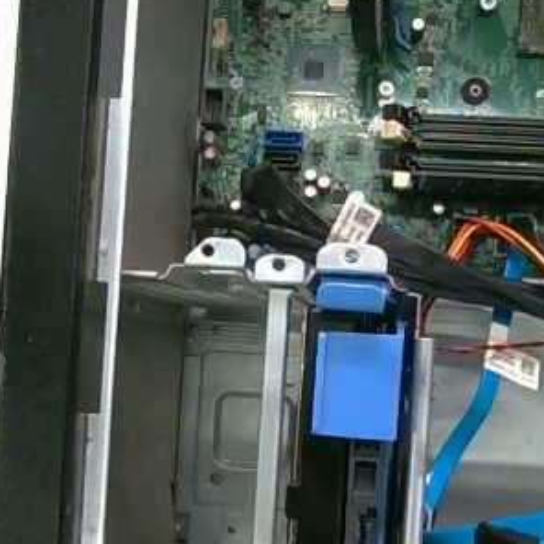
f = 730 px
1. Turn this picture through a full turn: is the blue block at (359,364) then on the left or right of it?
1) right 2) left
1
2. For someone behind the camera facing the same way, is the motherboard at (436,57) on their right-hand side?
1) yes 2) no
1
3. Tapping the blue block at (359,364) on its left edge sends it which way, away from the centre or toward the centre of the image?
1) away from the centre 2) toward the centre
1
